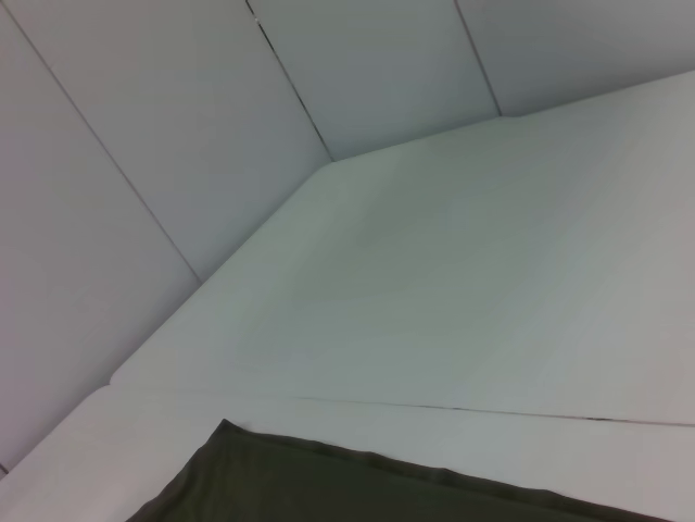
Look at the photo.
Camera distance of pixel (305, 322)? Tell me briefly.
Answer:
Roughly 788mm.
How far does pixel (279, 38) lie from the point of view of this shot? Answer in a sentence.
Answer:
The camera is 1172mm from pixel (279, 38).
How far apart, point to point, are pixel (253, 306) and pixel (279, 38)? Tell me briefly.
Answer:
Looks like 528mm.
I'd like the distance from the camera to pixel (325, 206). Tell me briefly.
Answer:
1097mm.
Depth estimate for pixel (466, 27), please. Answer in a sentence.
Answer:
It's roughly 961mm from the lens.
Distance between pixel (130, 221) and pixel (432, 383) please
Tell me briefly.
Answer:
Estimated: 624mm.
